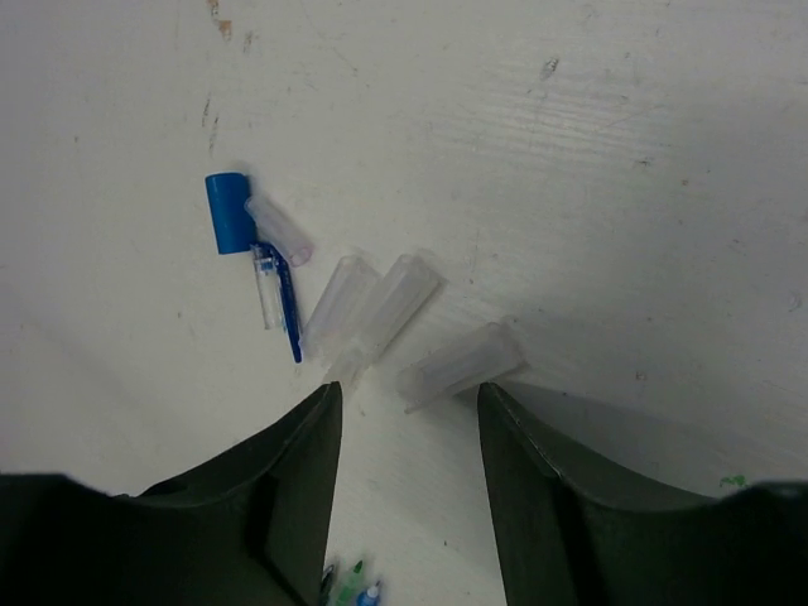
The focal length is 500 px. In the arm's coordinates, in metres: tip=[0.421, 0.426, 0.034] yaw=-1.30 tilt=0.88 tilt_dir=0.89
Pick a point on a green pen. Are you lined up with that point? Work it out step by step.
Green pen: at (351, 581)
Where the gripper would land if lowered straight down: (438, 358)
Offset right in the picture ≈ -0.040 m
Offset up in the picture ≈ -0.102 m
Picture right, in the arm's axes = (cos(yaw), sin(yaw)) = (cos(-1.30), sin(-1.30)) = (0.267, -0.964)
Picture up, in the arm's axes = (-sin(yaw), cos(yaw)) = (0.964, 0.267)
Move = offset right · picture right + offset up · picture up = -0.040 · (0.267, -0.964) + (-0.102) · (0.964, 0.267) = (-0.109, 0.011) m
Target = tip + move = (0.421, 0.426) + (-0.109, 0.011) = (0.312, 0.437) m
Length of the move = √((-0.109)² + 0.011²) = 0.110 m
Lined up (within 0.02 m)? 0.110 ≥ 0.02, so no
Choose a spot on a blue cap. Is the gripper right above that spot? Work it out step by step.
Blue cap: at (229, 188)
Where the gripper would land if lowered straight down: (438, 358)
Offset right in the picture ≈ -0.088 m
Offset up in the picture ≈ 0.056 m
Picture right, in the arm's axes = (cos(yaw), sin(yaw)) = (cos(-1.30), sin(-1.30)) = (0.267, -0.964)
Picture up, in the arm's axes = (-sin(yaw), cos(yaw)) = (0.964, 0.267)
Move = offset right · picture right + offset up · picture up = -0.088 · (0.267, -0.964) + 0.056 · (0.964, 0.267) = (0.030, 0.100) m
Target = tip + move = (0.421, 0.426) + (0.030, 0.100) = (0.451, 0.526) m
Length of the move = √(0.030² + 0.100²) = 0.104 m
Lined up (within 0.02 m)? 0.104 ≥ 0.02, so no
